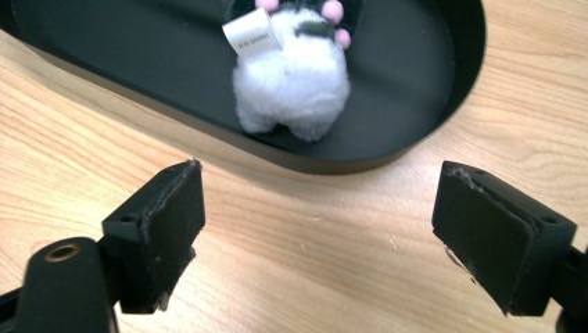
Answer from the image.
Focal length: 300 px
What distance separates pixel (441, 251) from the camera, in millimeters?
around 152 mm
Tell me how far into the scene pixel (257, 77) sits, measured from the camera. [millimeters]
around 121 mm
So which is further, pixel (515, 136) or pixel (354, 164)?
pixel (515, 136)
Is pixel (506, 32) more distant from the camera than 86 mm? Return a boolean.
true
I want to know how far pixel (81, 158) is from the camera. [millimeters]
around 168 mm
i need the depth for pixel (314, 154)
[millimeters]
around 165 mm
Report the point-to-point distance between pixel (81, 158) and pixel (506, 32). [millimeters]
around 264 mm
